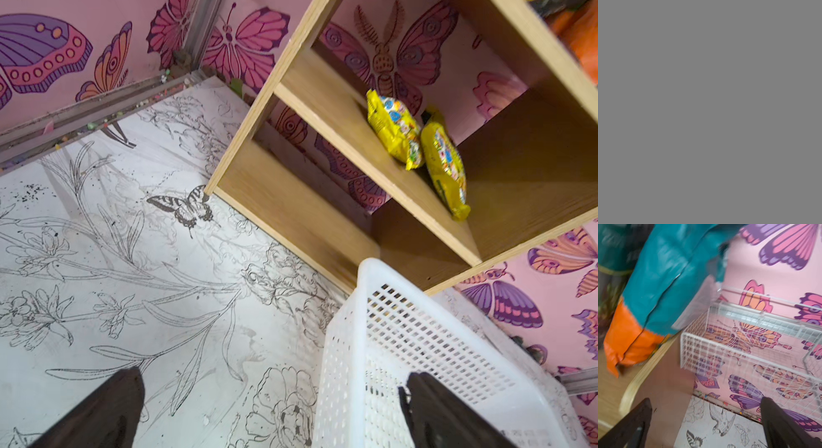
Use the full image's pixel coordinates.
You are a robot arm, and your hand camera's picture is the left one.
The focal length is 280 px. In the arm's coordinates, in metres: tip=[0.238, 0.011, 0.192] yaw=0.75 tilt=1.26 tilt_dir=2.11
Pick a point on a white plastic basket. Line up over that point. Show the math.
White plastic basket: at (365, 329)
Where the gripper would land: (140, 445)
Gap right in the picture: about 0.162 m
Gap up in the picture: about 0.088 m
Picture right, in the arm's axes = (cos(yaw), sin(yaw)) = (cos(0.75), sin(0.75)) = (0.732, 0.682)
Picture up, in the arm's axes = (-sin(yaw), cos(yaw)) = (-0.682, 0.732)
Move = gap right * picture right + gap up * picture up = 0.162 * (0.732, 0.682) + 0.088 * (-0.682, 0.732) = (0.059, 0.175) m
Goal = tip + move = (0.238, 0.011) + (0.059, 0.175) = (0.297, 0.186) m
Length of the move = sqrt(0.059^2 + 0.175^2) = 0.185 m
Lined up before the move (within 0.02 m)? 0.185 >= 0.02, so no
